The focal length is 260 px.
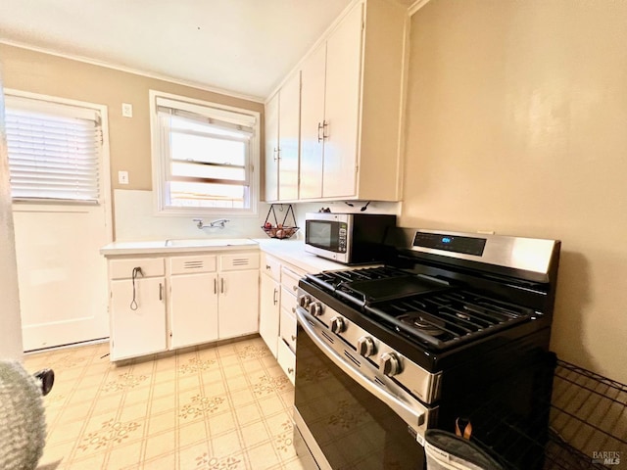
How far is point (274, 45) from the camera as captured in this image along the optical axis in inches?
76.4

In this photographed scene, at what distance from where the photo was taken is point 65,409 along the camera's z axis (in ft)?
5.24

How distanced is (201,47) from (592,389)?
2863 millimetres

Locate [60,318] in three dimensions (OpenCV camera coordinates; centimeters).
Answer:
(-216, 71, 223)

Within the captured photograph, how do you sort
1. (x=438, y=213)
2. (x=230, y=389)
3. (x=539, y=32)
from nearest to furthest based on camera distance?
1. (x=539, y=32)
2. (x=438, y=213)
3. (x=230, y=389)

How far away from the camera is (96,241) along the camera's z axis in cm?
230

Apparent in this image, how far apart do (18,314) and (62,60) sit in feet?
8.10

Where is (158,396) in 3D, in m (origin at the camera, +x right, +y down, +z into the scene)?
(-1.03, 1.07, 1.74)

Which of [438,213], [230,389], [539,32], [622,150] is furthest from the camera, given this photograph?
[230,389]

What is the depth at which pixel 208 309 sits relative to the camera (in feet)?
7.32

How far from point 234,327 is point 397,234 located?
167 centimetres

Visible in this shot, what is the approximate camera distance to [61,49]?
6.77 ft

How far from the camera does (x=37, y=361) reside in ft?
6.74

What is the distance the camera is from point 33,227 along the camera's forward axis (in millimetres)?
2113

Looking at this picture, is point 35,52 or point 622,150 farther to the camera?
point 35,52

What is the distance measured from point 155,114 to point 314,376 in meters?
2.61

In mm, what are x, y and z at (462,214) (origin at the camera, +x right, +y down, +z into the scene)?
(750, -101, 1313)

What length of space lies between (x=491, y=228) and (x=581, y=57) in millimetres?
667

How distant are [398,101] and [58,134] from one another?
2.67 m

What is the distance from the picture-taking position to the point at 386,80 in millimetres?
1530

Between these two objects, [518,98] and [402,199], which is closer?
[518,98]

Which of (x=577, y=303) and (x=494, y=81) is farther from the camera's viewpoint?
(x=494, y=81)

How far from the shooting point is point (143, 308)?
6.63 ft
